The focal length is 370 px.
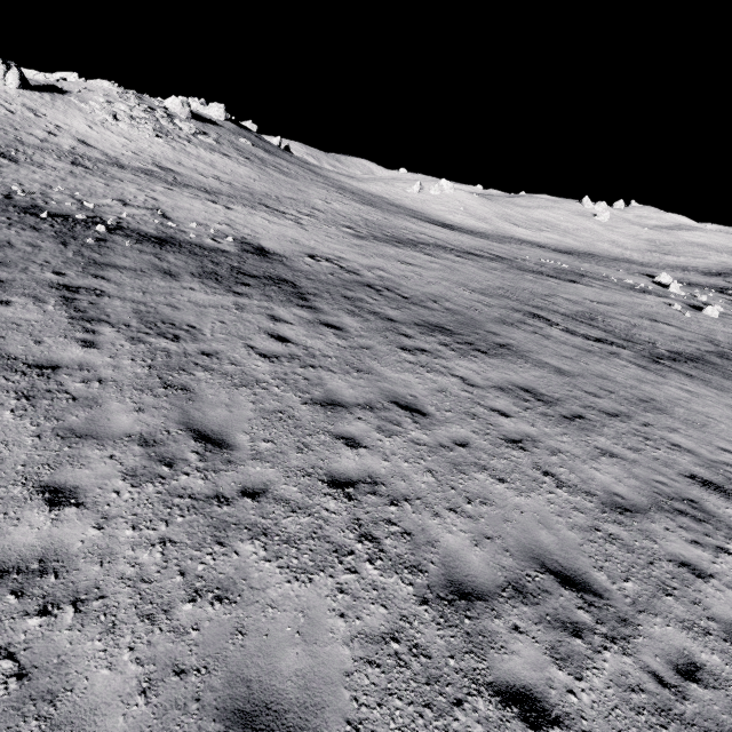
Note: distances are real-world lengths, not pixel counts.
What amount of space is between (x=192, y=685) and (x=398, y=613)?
7.06ft

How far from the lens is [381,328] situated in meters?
11.8

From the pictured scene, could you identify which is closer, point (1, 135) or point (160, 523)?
point (160, 523)

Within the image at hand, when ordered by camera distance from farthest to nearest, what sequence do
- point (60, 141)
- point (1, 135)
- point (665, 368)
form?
point (60, 141) > point (1, 135) > point (665, 368)

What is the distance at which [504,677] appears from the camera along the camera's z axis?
390 cm

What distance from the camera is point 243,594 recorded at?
13.3ft

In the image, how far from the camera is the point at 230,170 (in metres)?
36.9

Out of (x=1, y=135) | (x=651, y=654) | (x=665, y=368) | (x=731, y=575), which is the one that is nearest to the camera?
(x=651, y=654)

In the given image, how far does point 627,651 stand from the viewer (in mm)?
4430

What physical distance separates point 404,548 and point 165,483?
342 cm

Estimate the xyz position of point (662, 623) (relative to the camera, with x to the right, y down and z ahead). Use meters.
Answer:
(3.93, 3.42, 4.85)

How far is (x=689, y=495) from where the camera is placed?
7508mm

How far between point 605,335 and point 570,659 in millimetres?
16259

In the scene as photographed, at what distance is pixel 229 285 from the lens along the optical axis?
1225 cm

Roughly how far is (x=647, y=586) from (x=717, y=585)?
4.42 ft

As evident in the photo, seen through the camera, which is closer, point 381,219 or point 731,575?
point 731,575

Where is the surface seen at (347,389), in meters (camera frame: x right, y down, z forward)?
(-0.42, 0.53, 8.21)

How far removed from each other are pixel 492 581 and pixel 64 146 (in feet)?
120

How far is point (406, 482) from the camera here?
20.0 ft

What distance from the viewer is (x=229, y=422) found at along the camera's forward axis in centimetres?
643

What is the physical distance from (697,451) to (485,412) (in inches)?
225

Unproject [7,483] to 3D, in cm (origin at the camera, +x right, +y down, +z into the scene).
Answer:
(-449, 147, 458)

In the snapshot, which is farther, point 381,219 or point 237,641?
point 381,219
